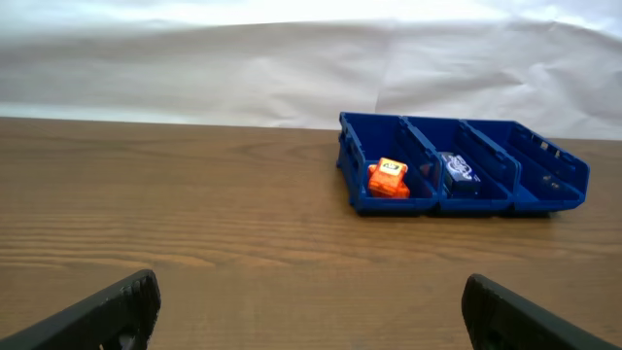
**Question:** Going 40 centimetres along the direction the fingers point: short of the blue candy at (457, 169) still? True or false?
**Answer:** false

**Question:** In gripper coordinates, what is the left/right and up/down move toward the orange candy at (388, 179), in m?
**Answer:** right 0.087; down 0.108

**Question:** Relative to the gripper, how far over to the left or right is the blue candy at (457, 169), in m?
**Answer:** right 0.188

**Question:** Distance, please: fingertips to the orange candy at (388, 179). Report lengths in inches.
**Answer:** 12.7

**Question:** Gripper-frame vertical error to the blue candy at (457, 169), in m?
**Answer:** down 0.111

